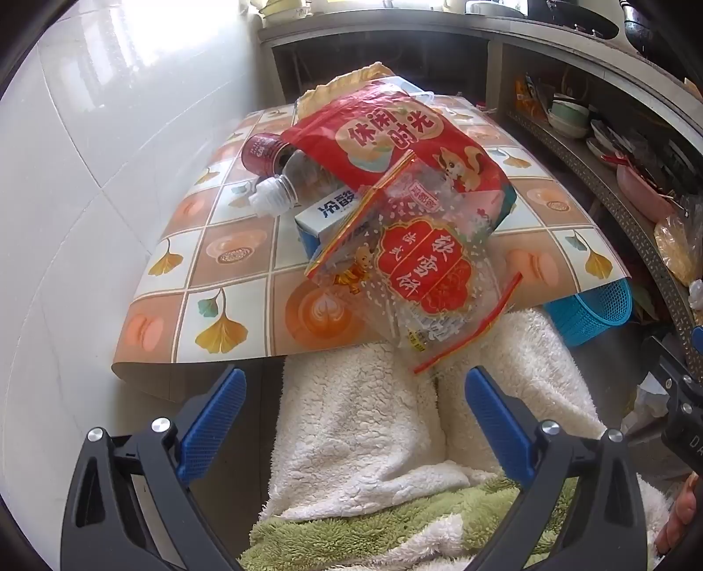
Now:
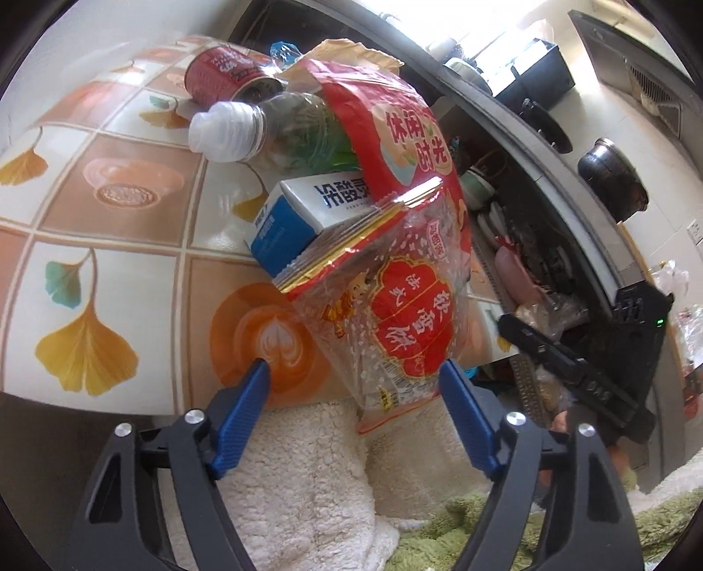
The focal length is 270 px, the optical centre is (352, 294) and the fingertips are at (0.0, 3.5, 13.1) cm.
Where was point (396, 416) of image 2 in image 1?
[444, 354]
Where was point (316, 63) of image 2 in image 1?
[291, 130]
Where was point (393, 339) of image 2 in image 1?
[406, 286]
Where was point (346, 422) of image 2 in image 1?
[395, 357]
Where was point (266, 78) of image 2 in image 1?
[285, 147]
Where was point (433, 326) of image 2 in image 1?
[437, 267]
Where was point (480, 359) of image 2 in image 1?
[562, 291]
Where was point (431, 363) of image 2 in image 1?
[449, 300]
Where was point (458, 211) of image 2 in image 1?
[465, 159]
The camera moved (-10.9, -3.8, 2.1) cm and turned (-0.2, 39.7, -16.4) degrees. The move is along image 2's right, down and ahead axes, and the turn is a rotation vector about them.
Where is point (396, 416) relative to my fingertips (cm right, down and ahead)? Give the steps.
In image 1: (444, 354)
Lens distortion: small
Without the rotation = (444, 354) rotated by (0.2, -39.7, 16.4) degrees = (230, 351)
Shift in x = 230 - 396 = -166 px
Pixels from centre = 230 - 352 = -122 px
Depth = (focal length * move right - pixels from centre * move ahead) / shift = (270 * (-10.9) - (-122) * 2.1) / (-166) = (-2943 - (-256.2)) / (-166) = -2686.8 / (-166) = 16.2 cm
Right of the camera: about 2.9 cm
Down from the camera: about 7.9 cm
Offset = (right, down, depth) - fingertips = (2.9, 7.9, 16.2) - (0.0, 3.5, 13.1) = (2.9, 4.4, 3.1) cm
Would closing now pinch that exact spot? no
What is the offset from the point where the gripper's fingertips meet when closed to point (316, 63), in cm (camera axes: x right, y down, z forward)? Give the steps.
In image 1: (291, 130)
Lens distortion: significant, but it mostly cancels in the depth
Without the rotation = (291, 130) rotated by (0.2, -39.7, 16.4) degrees = (101, 2)
Shift in x = 101 - 316 = -215 px
Pixels from centre = 101 - 352 = -251 px
Depth = (focal length * move right - pixels from centre * move ahead) / shift = (270 * (-10.9) - (-251) * 2.1) / (-215) = (-2943 - (-527.1)) / (-215) = -2415.9 / (-215) = 11.2 cm
Right of the camera: about -2.1 cm
Down from the camera: about -13.3 cm
Offset = (right, down, depth) - fingertips = (-2.1, -13.3, 11.2) - (0.0, 3.5, 13.1) = (-2.1, -16.8, -1.9) cm
Would closing now pinch that exact spot? no
